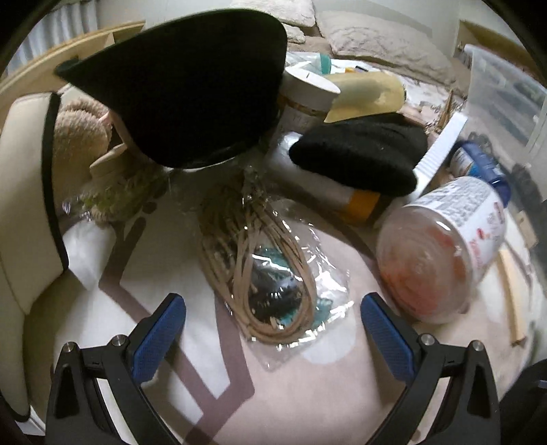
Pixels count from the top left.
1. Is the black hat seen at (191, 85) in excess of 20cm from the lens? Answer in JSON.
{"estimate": false}
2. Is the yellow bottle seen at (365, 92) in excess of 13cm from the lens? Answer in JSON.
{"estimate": true}
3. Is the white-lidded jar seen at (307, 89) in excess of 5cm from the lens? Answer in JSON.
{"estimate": true}
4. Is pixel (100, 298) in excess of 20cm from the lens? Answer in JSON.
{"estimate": false}
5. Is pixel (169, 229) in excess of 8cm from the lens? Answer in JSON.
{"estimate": true}
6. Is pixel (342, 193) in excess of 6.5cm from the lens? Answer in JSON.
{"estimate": true}
